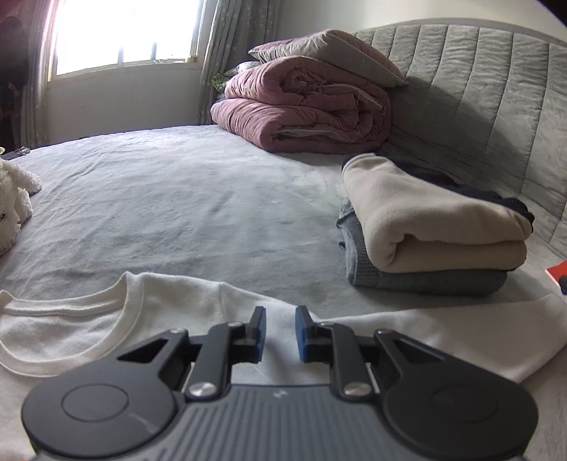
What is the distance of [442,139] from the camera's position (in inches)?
26.66

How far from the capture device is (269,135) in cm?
69.1

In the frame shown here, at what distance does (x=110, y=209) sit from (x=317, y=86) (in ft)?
2.29

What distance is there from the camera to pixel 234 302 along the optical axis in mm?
187

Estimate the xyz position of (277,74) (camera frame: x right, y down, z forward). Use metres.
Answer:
(-0.005, -0.516, 0.658)

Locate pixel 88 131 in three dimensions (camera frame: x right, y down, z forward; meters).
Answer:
(-1.626, -1.006, 1.651)

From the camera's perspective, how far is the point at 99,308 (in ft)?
0.54

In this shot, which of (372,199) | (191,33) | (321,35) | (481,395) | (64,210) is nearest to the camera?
(481,395)

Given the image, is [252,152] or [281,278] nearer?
[281,278]

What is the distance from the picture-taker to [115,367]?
6.0 centimetres

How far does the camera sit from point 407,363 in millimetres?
67

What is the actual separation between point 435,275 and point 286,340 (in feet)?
0.52

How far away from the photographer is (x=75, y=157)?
0.58m

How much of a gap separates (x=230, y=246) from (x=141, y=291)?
0.11m

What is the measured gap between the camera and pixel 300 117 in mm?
709

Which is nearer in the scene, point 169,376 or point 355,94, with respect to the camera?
point 169,376

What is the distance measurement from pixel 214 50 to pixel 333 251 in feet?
7.16

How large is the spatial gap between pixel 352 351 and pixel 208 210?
293 millimetres

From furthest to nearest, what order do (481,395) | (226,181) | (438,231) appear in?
(226,181) > (438,231) > (481,395)

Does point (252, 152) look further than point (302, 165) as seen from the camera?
Yes

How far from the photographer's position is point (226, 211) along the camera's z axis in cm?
33.5

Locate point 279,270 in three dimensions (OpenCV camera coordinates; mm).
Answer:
(0, 18, 239)

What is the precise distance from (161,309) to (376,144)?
36.61 inches
